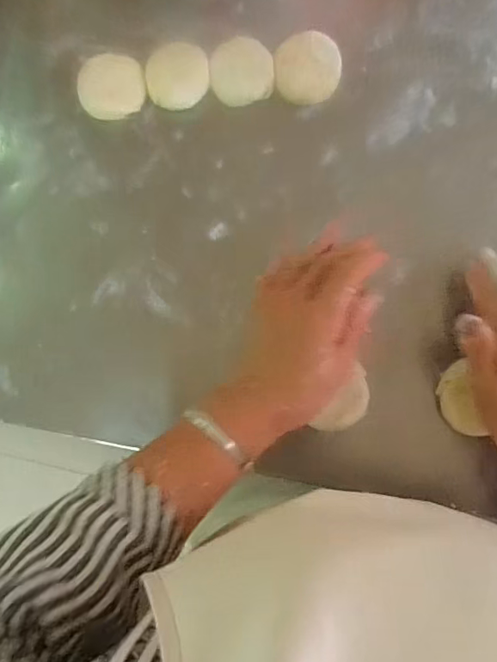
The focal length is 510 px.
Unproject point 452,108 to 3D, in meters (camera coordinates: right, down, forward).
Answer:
(0.179, -0.195, 0.447)

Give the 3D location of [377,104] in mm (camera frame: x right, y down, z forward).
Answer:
(114, -201, 451)

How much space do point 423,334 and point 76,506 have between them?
0.303m

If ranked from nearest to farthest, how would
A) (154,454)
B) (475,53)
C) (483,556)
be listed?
(483,556) → (154,454) → (475,53)

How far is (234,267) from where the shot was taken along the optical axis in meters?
0.450

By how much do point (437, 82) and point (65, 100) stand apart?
336 millimetres

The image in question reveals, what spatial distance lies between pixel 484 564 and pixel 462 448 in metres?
0.197

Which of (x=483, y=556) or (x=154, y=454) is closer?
(x=483, y=556)

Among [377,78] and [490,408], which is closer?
[490,408]

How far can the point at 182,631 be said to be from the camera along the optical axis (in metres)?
0.207

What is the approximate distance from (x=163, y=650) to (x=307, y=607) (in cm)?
6.0

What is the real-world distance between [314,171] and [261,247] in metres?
0.083

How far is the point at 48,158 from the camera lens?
0.468 m

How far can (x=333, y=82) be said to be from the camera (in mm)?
447

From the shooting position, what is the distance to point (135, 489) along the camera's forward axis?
12.35 inches

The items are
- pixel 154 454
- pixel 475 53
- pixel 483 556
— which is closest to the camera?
pixel 483 556

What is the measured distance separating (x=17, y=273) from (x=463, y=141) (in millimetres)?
415

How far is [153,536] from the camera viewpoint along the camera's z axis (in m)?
0.307

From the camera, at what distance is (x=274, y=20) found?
1.482 feet

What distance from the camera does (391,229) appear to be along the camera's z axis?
440mm

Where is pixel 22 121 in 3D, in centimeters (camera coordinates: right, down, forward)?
(-21.1, -19.6, 47.6)

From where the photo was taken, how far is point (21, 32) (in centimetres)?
49.3

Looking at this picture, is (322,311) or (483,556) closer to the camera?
(483,556)
